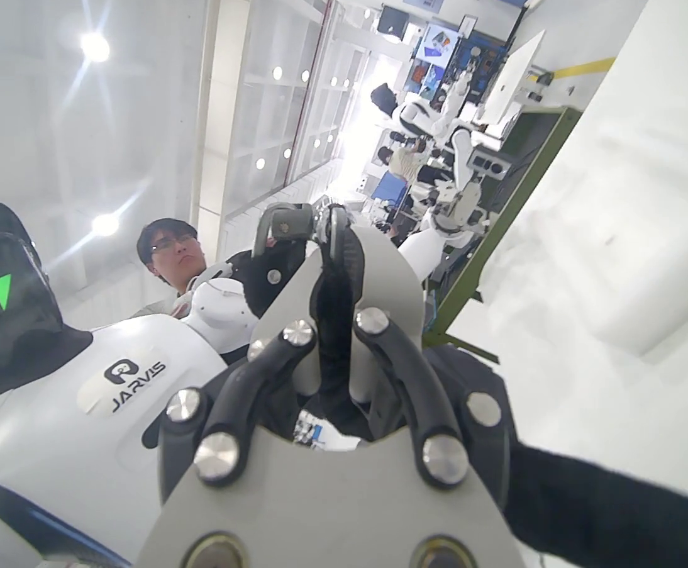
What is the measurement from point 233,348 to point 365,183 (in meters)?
6.546

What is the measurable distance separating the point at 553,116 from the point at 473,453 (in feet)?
2.774

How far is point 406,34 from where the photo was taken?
5777 mm

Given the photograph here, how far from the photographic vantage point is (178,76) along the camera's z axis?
14.675 feet

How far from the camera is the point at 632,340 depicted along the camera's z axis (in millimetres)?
250

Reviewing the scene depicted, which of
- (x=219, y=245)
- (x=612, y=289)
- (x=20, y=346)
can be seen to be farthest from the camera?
(x=219, y=245)

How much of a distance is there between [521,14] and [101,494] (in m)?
6.948

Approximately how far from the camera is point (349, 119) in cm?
675.1

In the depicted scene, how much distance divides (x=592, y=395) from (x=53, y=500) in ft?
1.734

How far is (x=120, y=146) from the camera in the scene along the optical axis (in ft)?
14.026

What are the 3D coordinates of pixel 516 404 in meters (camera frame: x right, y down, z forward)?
(0.225, 0.157, 0.407)

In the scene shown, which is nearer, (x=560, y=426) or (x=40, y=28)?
(x=560, y=426)

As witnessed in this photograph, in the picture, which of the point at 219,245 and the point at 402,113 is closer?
the point at 402,113

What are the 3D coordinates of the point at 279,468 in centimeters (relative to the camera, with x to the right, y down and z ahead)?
(-1.3, 3.8, 6.4)

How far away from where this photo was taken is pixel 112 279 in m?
5.103

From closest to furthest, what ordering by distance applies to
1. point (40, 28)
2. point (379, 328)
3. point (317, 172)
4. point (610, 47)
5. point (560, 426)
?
point (379, 328) < point (560, 426) < point (610, 47) < point (40, 28) < point (317, 172)

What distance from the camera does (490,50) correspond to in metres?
4.324

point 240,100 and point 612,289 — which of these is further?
point 240,100

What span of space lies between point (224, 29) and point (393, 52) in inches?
136.26

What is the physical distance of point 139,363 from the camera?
391 mm

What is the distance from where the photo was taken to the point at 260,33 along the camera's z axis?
4.839 meters

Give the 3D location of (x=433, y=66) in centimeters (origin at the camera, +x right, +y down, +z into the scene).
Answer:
(146.9, -351.0, 451.9)

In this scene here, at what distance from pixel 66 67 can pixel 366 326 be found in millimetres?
5418
